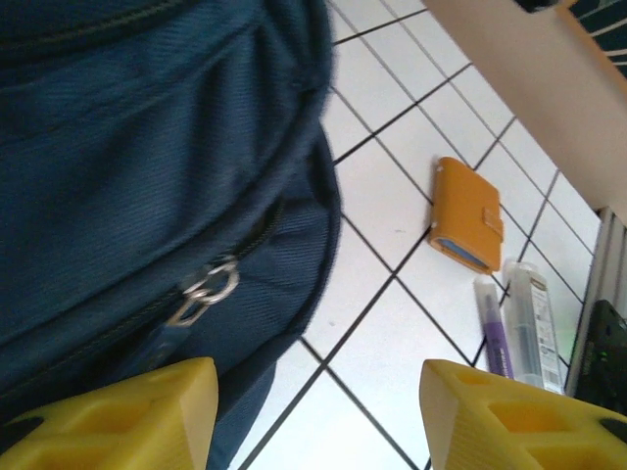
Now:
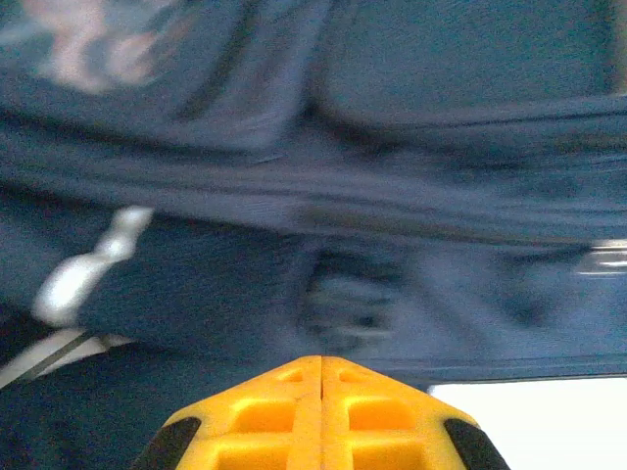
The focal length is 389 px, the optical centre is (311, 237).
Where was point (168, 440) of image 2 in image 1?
on the gripper
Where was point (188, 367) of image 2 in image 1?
out of view
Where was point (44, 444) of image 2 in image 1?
out of view
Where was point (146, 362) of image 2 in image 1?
out of view
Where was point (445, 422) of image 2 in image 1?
on the gripper
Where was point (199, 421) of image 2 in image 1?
on the gripper
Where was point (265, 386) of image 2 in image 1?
on the gripper
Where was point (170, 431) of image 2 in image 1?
on the gripper
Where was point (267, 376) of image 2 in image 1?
on the gripper
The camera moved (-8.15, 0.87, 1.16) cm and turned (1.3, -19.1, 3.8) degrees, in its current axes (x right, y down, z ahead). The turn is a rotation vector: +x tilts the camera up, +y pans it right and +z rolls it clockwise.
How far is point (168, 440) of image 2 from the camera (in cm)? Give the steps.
In image 1: it moves with the camera, so can't triangulate
Depth by eye ≈ 5.8 cm
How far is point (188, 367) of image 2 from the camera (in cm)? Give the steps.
In image 1: out of view, so can't triangulate
Depth by eye ≈ 16.8 cm
